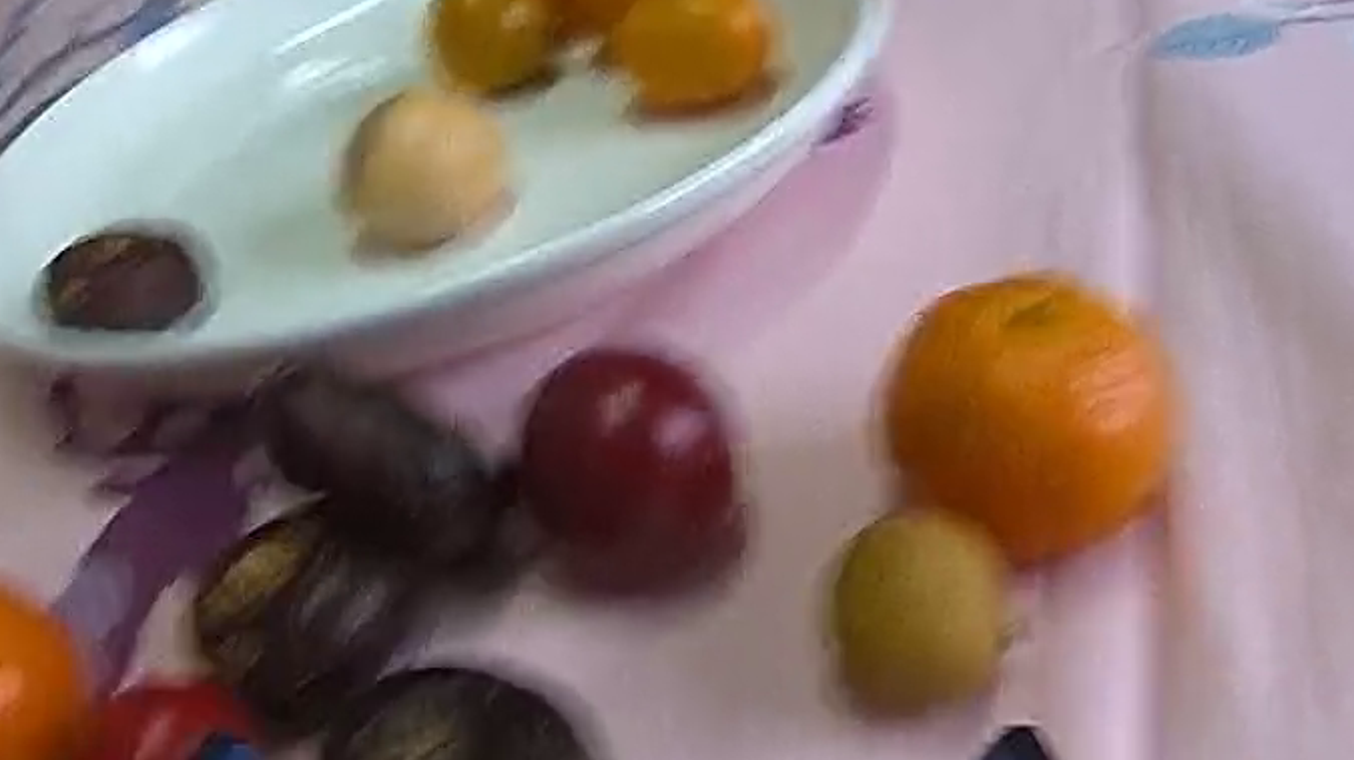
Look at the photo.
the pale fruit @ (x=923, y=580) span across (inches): 1.0
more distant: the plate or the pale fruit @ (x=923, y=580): plate
